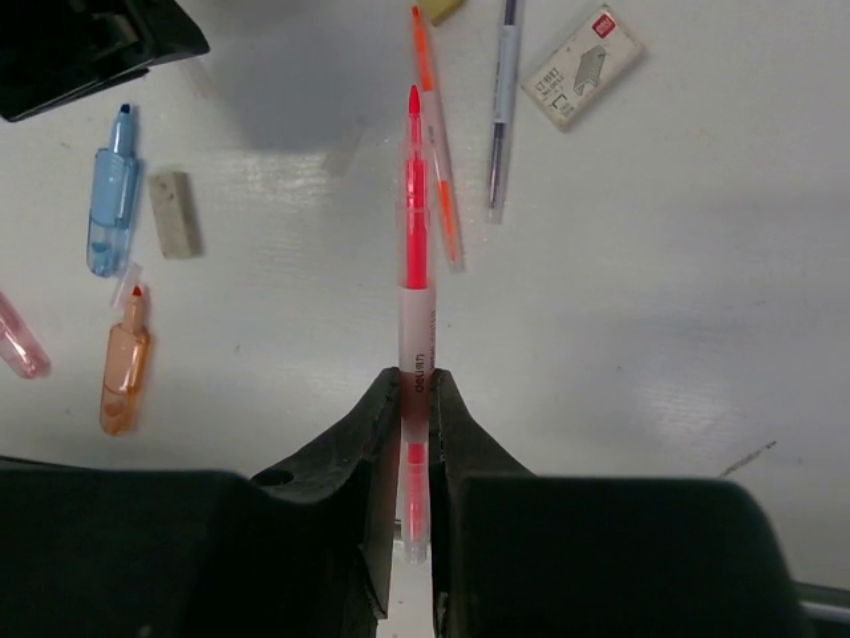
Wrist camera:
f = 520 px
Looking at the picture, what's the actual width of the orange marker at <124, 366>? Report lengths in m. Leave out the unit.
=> 0.029
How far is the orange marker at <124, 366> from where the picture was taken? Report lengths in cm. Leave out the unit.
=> 35.8
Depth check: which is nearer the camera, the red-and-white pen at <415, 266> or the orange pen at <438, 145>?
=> red-and-white pen
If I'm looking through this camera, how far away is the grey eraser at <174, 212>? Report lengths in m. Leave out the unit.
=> 0.326
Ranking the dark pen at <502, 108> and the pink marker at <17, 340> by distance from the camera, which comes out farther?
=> pink marker
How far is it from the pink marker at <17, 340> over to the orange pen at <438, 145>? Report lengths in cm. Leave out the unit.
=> 34.1
